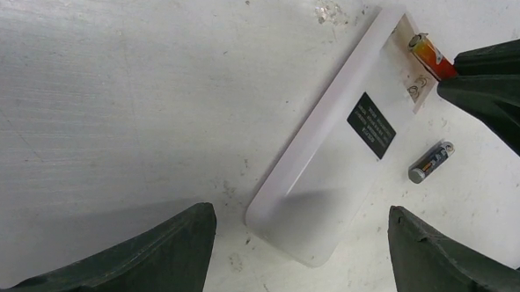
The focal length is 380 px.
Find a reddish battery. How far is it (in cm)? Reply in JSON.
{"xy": [423, 49], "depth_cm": 18.8}
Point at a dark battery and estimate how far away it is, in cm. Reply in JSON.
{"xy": [438, 154], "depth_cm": 25.9}
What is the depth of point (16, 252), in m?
0.117
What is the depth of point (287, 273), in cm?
20.2
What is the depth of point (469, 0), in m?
0.247
